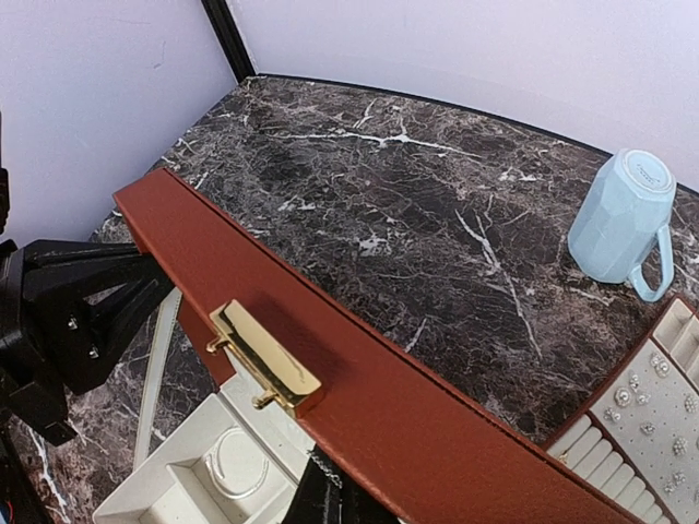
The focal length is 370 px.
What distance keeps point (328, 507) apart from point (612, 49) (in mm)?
467

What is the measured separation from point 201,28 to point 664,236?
0.722 m

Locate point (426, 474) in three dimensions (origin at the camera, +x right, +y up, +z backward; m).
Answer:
(0.018, -0.043, -0.067)

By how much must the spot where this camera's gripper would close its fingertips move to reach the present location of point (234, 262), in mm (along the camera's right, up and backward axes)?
(-32, 52, -18)

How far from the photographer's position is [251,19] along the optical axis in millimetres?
545

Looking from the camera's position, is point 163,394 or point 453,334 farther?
point 163,394

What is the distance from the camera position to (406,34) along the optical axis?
16.97 inches

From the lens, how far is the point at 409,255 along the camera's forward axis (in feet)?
1.159

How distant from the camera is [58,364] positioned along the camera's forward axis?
0.134 metres

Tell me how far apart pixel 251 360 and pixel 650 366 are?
312 mm

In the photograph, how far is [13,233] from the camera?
0.406m

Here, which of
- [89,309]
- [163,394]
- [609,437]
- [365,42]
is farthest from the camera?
[365,42]

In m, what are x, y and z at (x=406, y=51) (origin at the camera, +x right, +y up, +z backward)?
(0.093, 0.291, -0.455)

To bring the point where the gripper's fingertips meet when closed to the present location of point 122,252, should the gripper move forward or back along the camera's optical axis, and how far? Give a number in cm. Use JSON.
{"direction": "forward", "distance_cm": 6.8}

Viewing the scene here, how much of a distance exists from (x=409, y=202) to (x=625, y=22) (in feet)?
1.050

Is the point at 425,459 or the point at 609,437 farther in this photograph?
the point at 609,437

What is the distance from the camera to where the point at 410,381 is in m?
0.083

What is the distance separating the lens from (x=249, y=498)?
25.9 cm

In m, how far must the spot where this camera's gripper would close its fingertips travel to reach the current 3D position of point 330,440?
0.026

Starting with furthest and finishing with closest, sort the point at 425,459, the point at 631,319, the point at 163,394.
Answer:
the point at 163,394
the point at 631,319
the point at 425,459

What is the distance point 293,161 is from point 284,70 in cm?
27.2

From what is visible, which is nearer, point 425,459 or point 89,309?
point 425,459

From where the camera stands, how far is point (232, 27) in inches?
22.55

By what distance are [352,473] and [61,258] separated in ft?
0.535

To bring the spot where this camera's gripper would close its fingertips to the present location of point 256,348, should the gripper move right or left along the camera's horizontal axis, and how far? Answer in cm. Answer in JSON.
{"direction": "left", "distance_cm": 2.0}

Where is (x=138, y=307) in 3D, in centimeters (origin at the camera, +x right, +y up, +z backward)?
(-10.0, -2.2, -16.7)

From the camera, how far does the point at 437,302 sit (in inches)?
12.68
